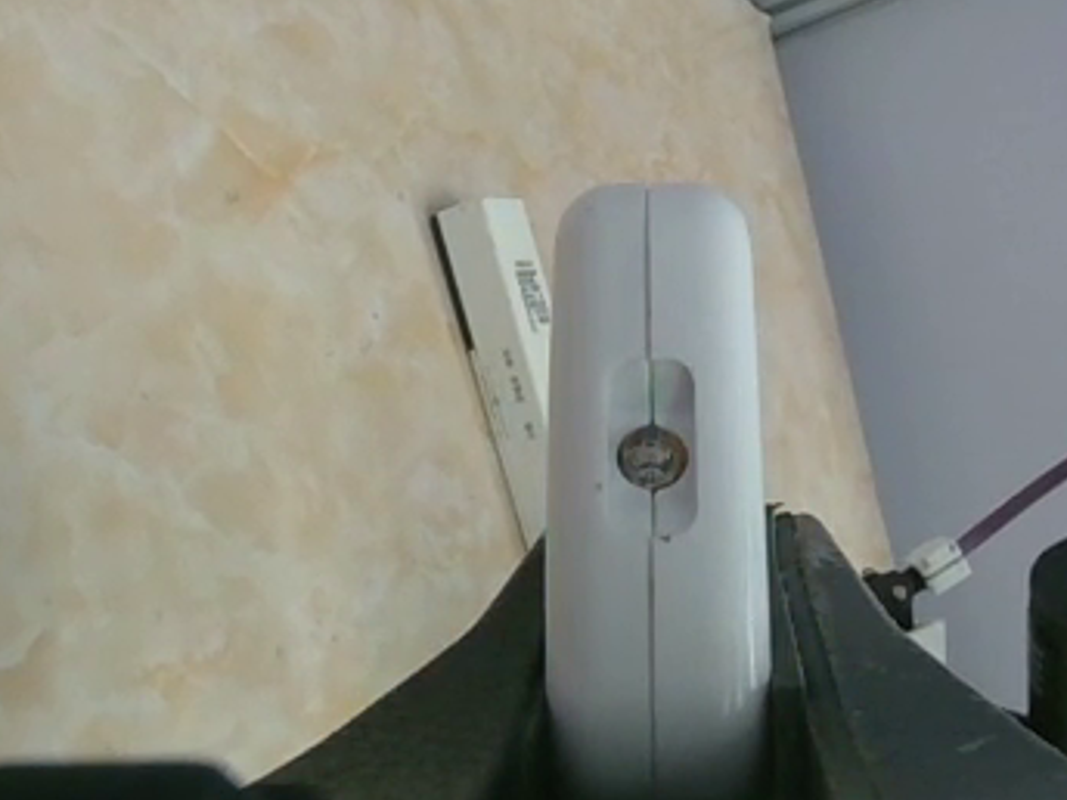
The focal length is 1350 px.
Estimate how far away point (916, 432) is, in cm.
92.6
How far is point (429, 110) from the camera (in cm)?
51.2
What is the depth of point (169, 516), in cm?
34.3
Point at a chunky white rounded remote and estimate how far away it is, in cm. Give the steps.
Position in the image: (652, 339)
Endpoints: (547, 541), (764, 541)
Span in pixels = 764 - 547 = 217 px
True span ≈ 1.7 cm
Distance = focal length × true span / span in pixels = 1350 × 1.7 / 217 = 10.6 cm
